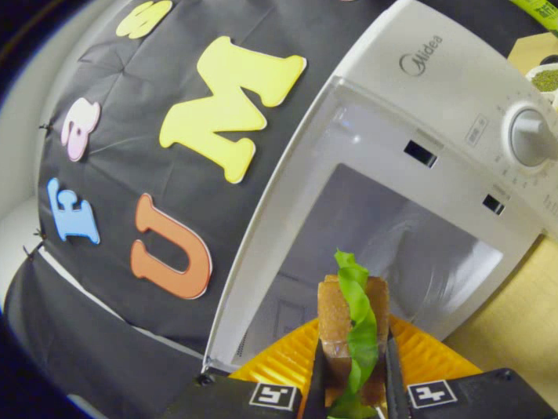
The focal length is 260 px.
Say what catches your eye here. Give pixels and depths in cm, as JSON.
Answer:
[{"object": "microwave oven", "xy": [460, 88], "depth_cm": 8.8}, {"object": "sandwich", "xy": [353, 331], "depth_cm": 9.5}]

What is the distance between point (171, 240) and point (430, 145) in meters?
0.696

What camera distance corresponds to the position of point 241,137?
568 mm

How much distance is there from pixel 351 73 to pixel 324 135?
4.0 centimetres

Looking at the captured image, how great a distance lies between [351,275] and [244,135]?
0.519 metres

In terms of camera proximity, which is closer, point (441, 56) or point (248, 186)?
point (441, 56)

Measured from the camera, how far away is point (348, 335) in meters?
0.096

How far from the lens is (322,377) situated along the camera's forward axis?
75 mm

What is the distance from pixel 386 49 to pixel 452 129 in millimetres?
58

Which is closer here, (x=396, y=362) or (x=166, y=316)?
(x=396, y=362)

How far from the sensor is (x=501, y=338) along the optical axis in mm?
138

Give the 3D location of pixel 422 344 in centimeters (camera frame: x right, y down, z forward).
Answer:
(6.0, 7.0, 8.4)

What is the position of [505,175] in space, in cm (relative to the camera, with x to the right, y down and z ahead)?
(13.2, -2.6, 10.3)

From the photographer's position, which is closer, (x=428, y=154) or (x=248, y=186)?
(x=428, y=154)

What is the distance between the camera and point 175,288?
0.723 meters

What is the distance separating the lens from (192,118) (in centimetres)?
58.3

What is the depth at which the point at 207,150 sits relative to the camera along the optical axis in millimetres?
591

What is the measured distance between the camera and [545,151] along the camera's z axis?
0.080m
